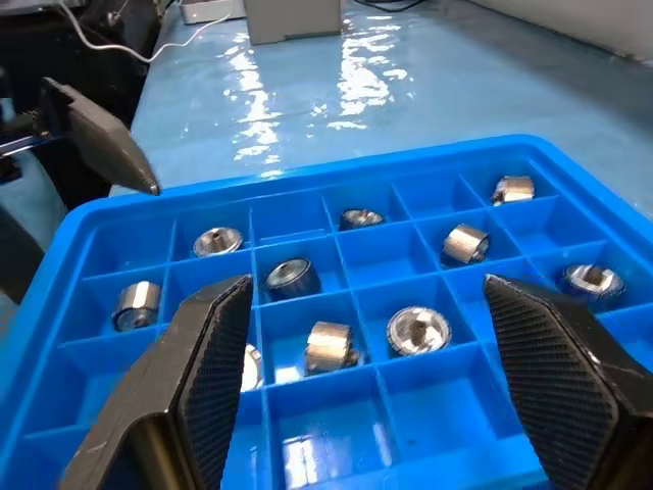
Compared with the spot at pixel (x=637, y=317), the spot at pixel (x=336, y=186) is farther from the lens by 4 inches.
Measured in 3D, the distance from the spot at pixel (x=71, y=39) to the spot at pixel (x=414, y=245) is 28 inches.
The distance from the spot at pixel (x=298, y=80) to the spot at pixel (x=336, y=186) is 15 inches.
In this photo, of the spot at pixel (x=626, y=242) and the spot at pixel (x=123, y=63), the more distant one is the spot at pixel (x=123, y=63).
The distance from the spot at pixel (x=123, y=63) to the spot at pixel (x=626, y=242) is 31 inches.
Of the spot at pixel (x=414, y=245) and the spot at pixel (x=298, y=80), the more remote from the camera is the spot at pixel (x=298, y=80).
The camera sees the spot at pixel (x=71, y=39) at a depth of 26 inches.
